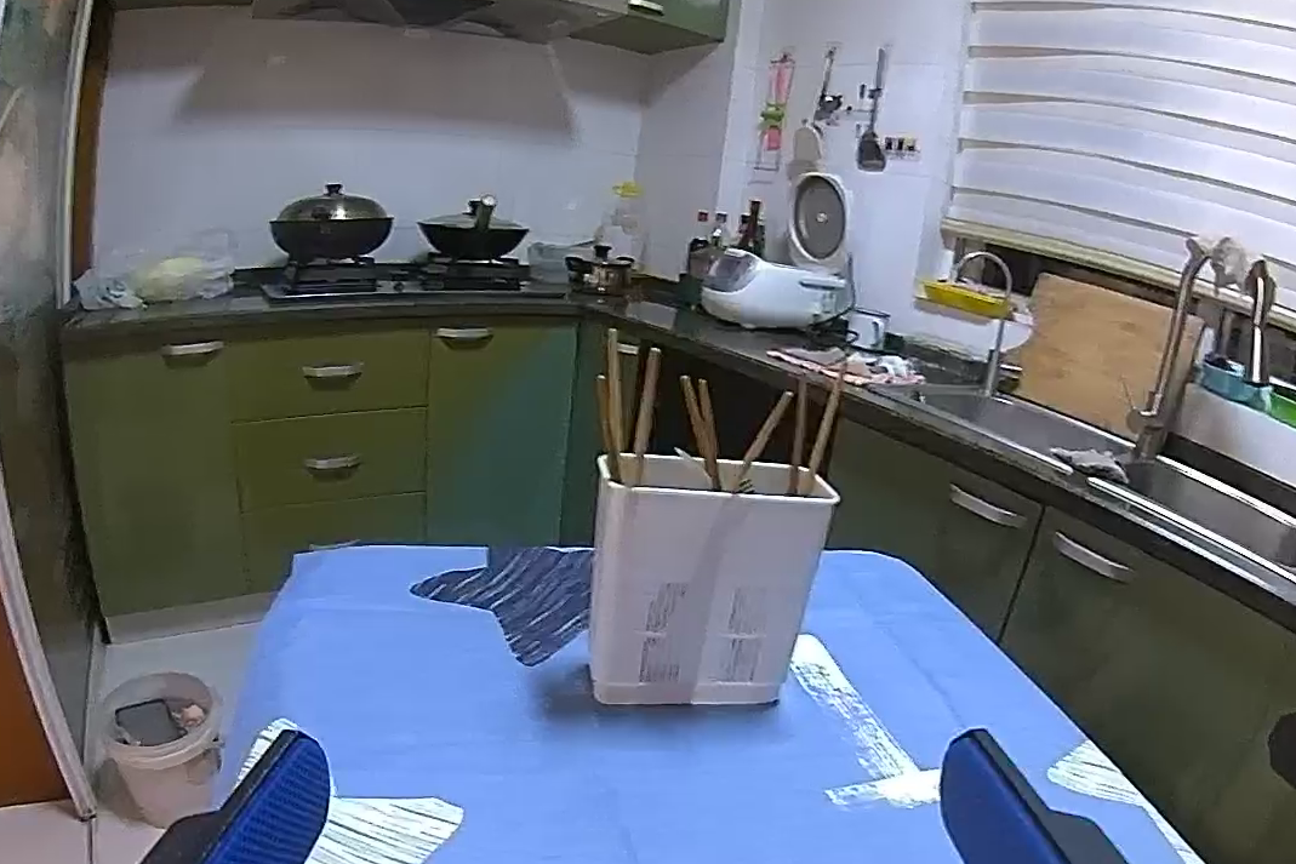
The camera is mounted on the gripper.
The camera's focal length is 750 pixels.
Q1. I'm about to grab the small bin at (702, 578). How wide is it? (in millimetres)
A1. About 140 millimetres.

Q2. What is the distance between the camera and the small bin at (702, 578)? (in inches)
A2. Depth: 18.0 inches.

